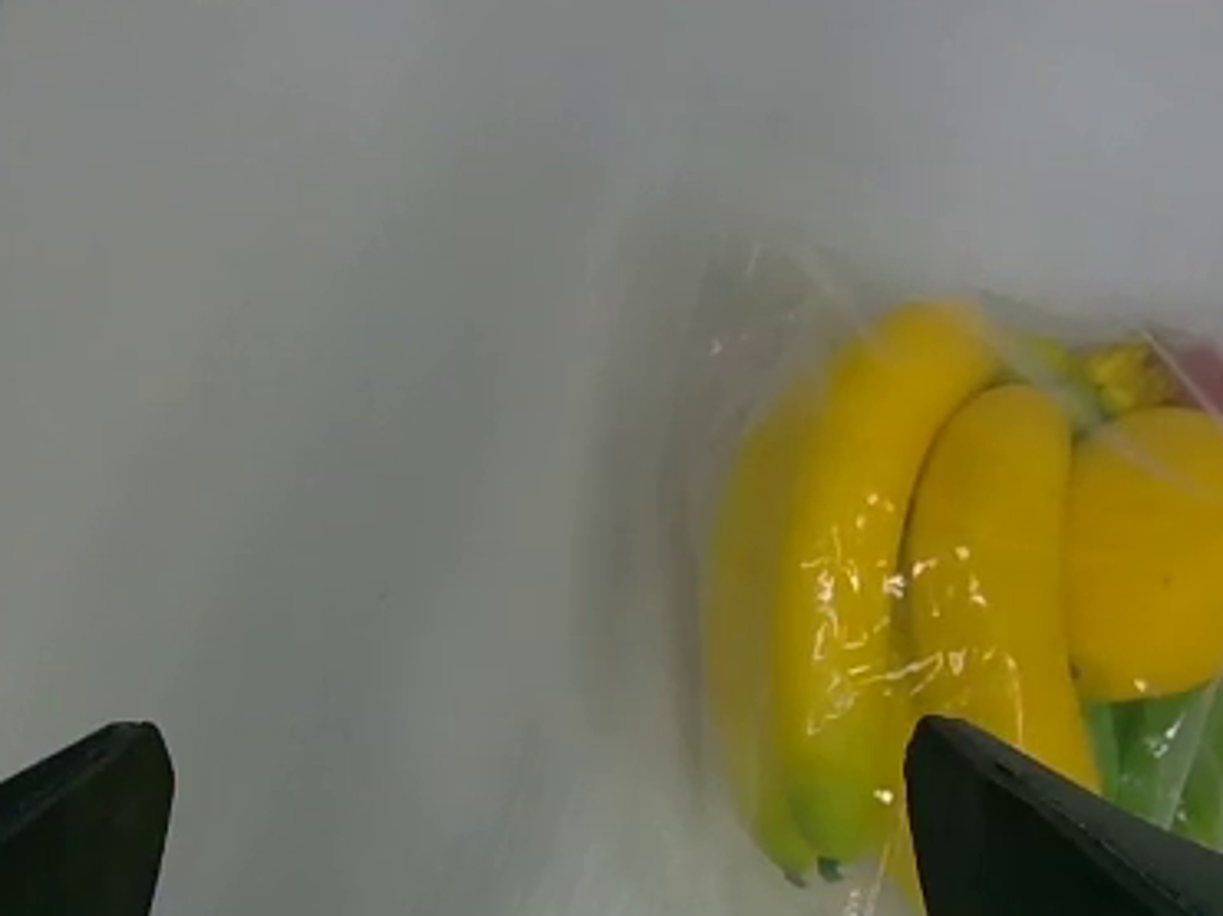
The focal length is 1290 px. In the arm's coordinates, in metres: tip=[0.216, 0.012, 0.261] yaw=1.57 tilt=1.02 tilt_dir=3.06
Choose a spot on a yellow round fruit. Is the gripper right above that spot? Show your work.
Yellow round fruit: pixel (1178, 505)
Where the gripper would land: (428, 764)
Gap right in the picture ≈ 0.183 m
Gap up in the picture ≈ 0.064 m
Picture right, in the arm's axes = (cos(yaw), sin(yaw)) = (cos(1.57), sin(1.57)) = (0.001, 1.000)
Picture up, in the arm's axes = (-sin(yaw), cos(yaw)) = (-1.000, 0.001)
Move = gap right × picture right + gap up × picture up = 0.183 × (0.001, 1.000) + 0.064 × (-1.000, 0.001) = (-0.064, 0.183) m
New position = tip + move = (0.216, 0.012) + (-0.064, 0.183) = (0.152, 0.195) m
Length of the move = √((-0.064)² + 0.183²) = 0.194 m
Lined up (within 0.02 m)? 0.194 ≥ 0.02, so no
